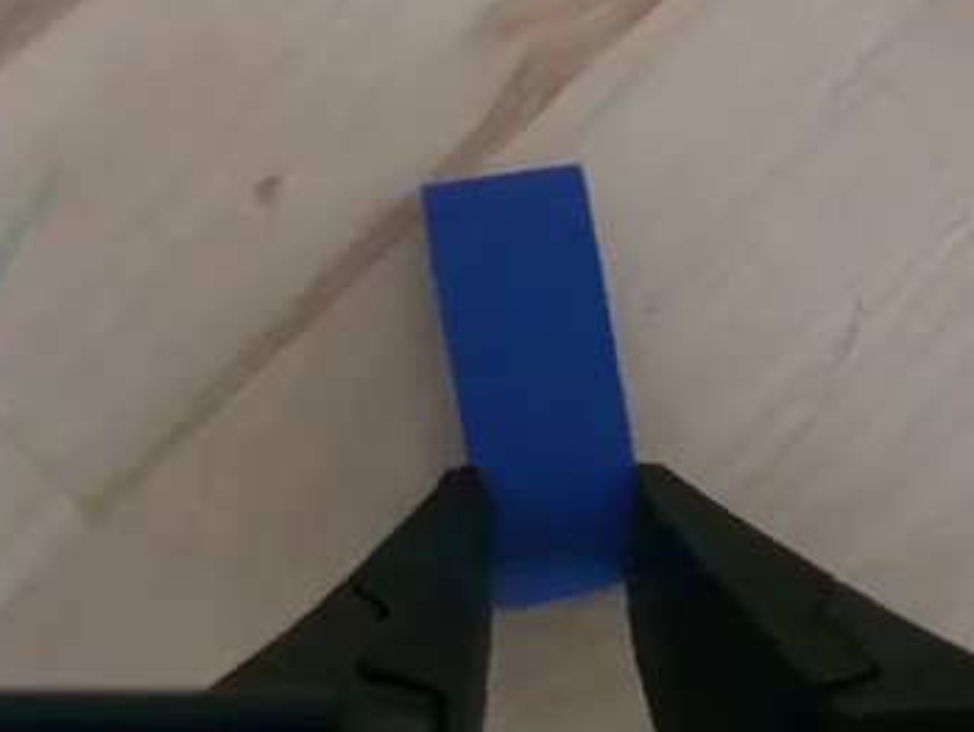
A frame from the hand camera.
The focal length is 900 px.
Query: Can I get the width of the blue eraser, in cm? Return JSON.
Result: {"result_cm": 1.7}
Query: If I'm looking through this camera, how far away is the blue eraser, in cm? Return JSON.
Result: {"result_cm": 9.3}
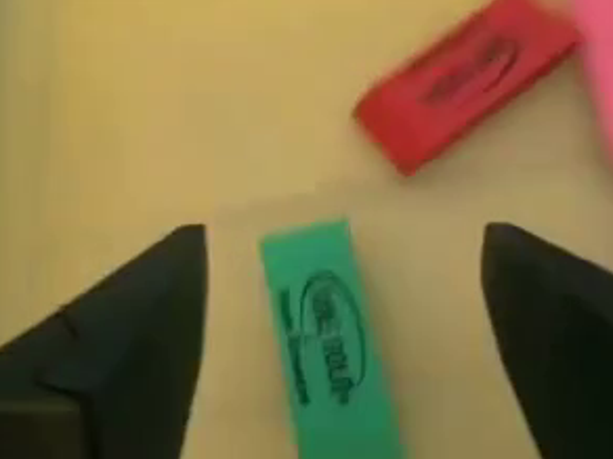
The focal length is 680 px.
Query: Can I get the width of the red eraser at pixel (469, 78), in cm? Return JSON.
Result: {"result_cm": 2.0}
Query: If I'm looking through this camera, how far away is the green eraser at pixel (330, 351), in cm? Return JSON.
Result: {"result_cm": 13.4}
